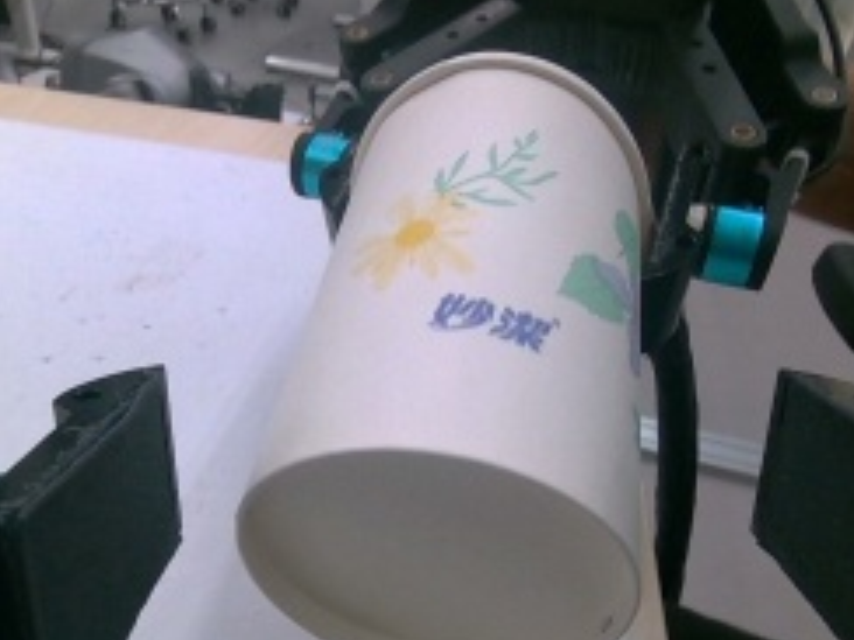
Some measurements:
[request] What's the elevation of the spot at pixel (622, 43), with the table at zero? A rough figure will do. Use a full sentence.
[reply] Relative to the table, the height of the spot at pixel (622, 43) is 14 centimeters.
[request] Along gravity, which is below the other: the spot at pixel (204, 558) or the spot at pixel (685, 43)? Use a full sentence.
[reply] The one that's lower is the spot at pixel (204, 558).
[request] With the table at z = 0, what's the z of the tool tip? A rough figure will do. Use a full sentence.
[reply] To bring its tips level with the table, the hand must descend 11 centimeters.
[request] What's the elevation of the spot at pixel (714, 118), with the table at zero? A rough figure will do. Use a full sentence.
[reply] Measured up from the table, the spot at pixel (714, 118) is at 14 centimeters.
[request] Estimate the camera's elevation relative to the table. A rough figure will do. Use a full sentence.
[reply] The lens's height over the table is 19 centimeters.
